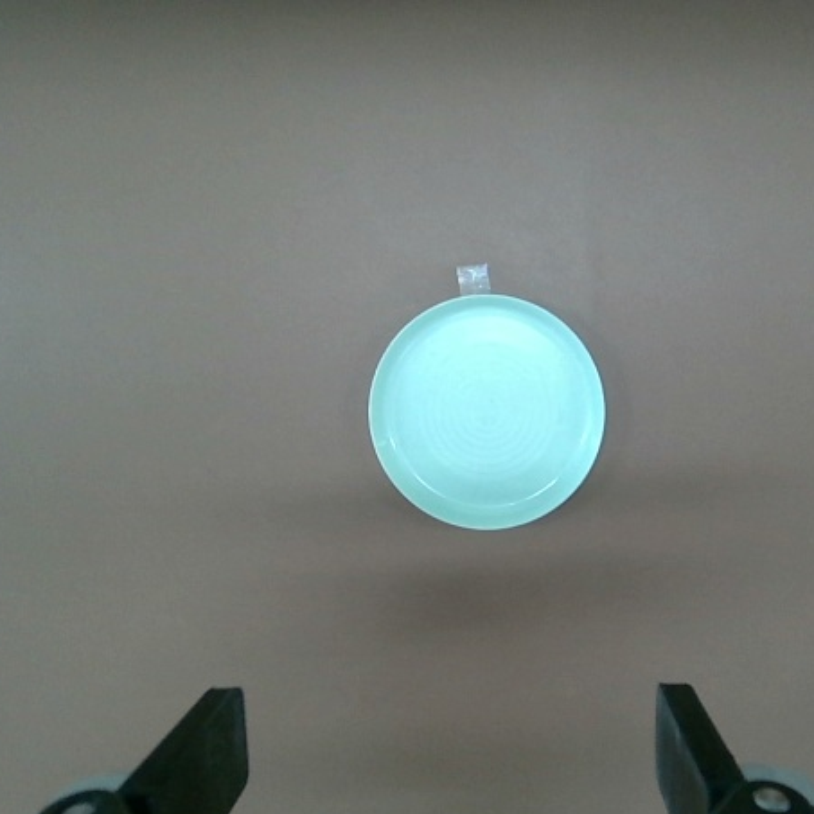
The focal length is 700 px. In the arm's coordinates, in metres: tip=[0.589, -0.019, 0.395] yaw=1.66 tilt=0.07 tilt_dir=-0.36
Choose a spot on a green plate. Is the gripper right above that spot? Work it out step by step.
Green plate: pixel (487, 408)
Where the gripper would land: (498, 442)
Gap right in the picture ≈ -0.008 m
Gap up in the picture ≈ 0.028 m
Picture right, in the arm's axes = (cos(yaw), sin(yaw)) = (cos(1.66), sin(1.66)) = (-0.089, 0.996)
Picture up, in the arm's axes = (-sin(yaw), cos(yaw)) = (-0.996, -0.089)
Move = gap right · picture right + gap up · picture up = -0.008 · (-0.089, 0.996) + 0.028 · (-0.996, -0.089) = (-0.027, -0.010) m
New position = tip + move = (0.589, -0.019) + (-0.027, -0.010) = (0.562, -0.029) m
Length of the move = √((-0.027)² + (-0.010)²) = 0.029 m
Lined up (within 0.02 m)? 0.029 ≥ 0.02, so no
